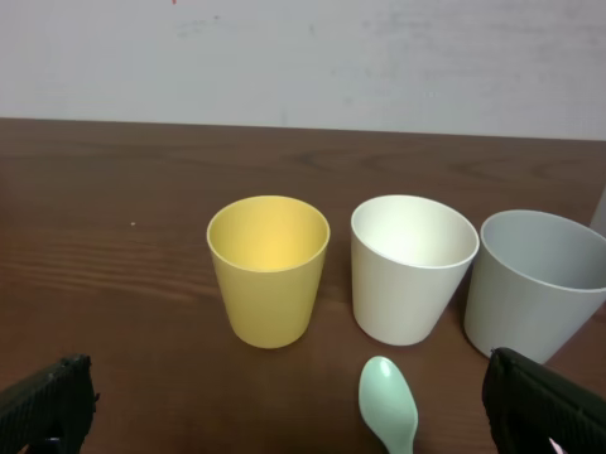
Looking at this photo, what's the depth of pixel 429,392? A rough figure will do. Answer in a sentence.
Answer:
Measured from the camera, pixel 429,392 is 26 centimeters away.
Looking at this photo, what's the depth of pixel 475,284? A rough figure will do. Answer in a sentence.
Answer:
Measured from the camera, pixel 475,284 is 27 centimeters away.
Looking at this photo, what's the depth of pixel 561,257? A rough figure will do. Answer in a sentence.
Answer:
Measured from the camera, pixel 561,257 is 28 centimeters away.
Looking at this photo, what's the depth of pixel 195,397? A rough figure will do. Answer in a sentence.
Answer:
Measured from the camera, pixel 195,397 is 25 centimeters away.
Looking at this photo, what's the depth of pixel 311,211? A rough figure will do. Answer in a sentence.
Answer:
Measured from the camera, pixel 311,211 is 27 centimeters away.
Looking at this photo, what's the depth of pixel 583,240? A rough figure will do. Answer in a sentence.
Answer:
Measured from the camera, pixel 583,240 is 26 centimeters away.
